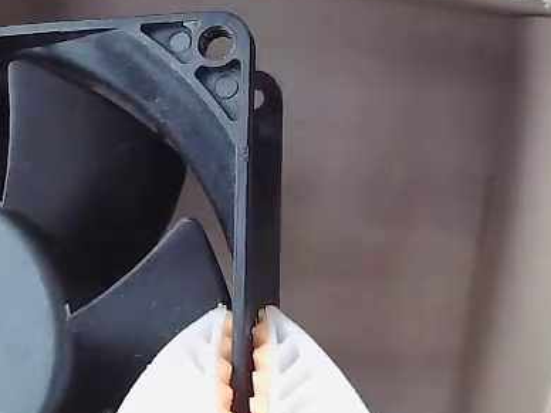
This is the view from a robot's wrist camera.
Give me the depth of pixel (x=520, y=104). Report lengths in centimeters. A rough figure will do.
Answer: 17 cm
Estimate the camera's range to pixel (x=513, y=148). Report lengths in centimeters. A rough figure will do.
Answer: 17 cm
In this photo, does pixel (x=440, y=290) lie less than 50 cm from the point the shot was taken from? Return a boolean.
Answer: true
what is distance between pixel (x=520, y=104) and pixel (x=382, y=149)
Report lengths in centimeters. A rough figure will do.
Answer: 4 cm
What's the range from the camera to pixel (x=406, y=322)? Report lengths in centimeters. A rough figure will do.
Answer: 19 cm
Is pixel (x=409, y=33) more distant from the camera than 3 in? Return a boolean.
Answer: true
